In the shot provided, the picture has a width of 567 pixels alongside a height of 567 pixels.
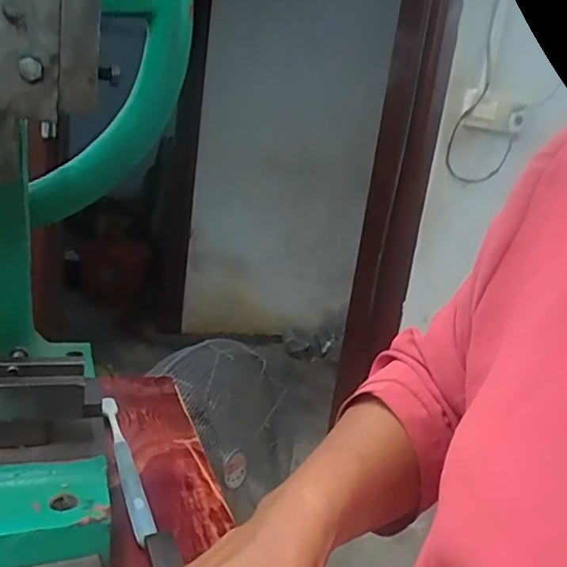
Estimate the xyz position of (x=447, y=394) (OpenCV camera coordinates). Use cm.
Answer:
(10.5, 7.2, 36.0)

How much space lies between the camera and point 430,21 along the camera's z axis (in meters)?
1.413

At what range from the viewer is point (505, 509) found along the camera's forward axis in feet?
0.665

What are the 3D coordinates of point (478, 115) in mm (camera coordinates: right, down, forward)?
(505, -436, 1444)

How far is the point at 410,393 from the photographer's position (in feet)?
1.176

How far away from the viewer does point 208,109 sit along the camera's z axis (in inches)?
103.48

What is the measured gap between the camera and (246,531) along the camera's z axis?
0.264 metres

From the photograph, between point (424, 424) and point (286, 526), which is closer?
point (286, 526)

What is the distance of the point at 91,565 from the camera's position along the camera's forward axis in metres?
0.307

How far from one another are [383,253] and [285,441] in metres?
0.593

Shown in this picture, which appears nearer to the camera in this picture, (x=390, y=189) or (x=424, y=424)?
(x=424, y=424)

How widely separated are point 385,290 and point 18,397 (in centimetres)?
139.5

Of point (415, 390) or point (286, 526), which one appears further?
point (415, 390)

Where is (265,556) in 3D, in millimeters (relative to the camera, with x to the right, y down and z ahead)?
(-8, 119, 244)

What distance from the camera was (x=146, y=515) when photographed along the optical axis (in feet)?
1.272

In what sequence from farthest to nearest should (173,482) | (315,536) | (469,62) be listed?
(469,62) > (173,482) > (315,536)

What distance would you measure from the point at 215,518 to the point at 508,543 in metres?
0.260

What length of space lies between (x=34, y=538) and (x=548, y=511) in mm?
253

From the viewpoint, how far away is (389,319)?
5.504 ft

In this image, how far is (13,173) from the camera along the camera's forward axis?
13.79 inches

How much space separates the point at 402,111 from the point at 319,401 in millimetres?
1365

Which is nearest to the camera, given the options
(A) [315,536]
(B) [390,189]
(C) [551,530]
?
(C) [551,530]

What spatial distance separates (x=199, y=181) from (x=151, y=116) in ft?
7.084
